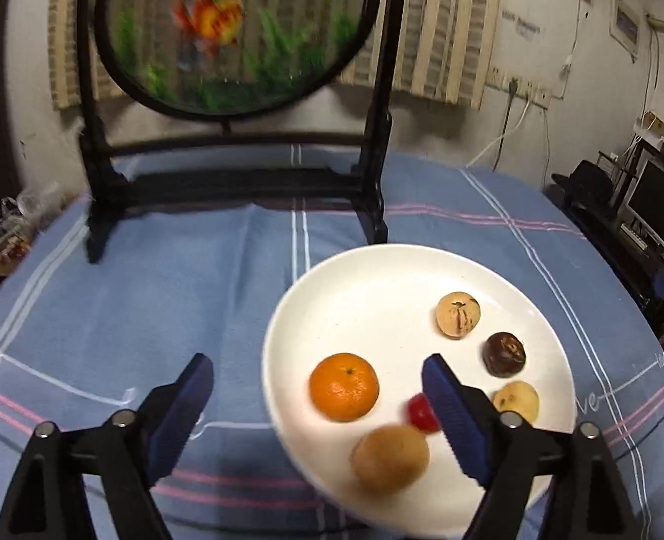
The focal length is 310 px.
Of the point at (553, 356) and the small red fruit @ (421, 412), the one farther from the camera is the point at (553, 356).
The camera's distance to the blue striped cloth @ (116, 306) comes out to 23.4 cm.
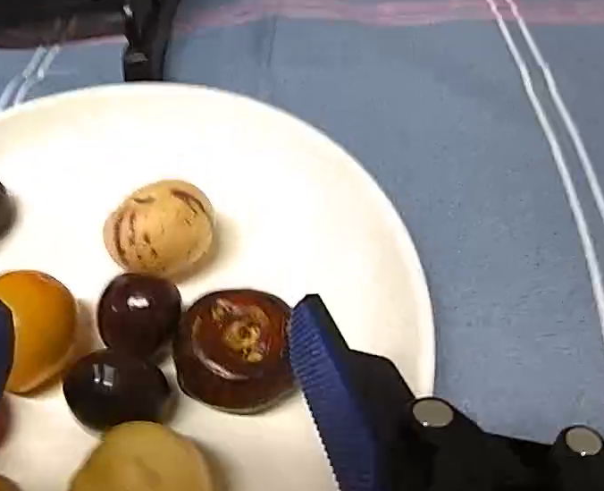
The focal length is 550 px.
Of the dark plum @ (116, 390) and the white plate @ (351, 198), the one farther from the camera is the white plate.
The camera's distance to the point at (312, 342) comes out to 11.1 cm.
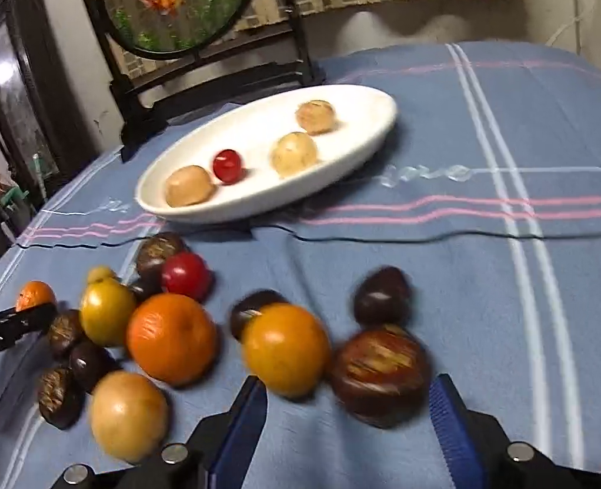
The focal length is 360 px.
Of the yellow-orange fruit @ (287, 347) and the plate @ (355, 106), the one farther from the camera is the plate.
The camera's distance to the point at (46, 294) comes out to 26.5 cm.
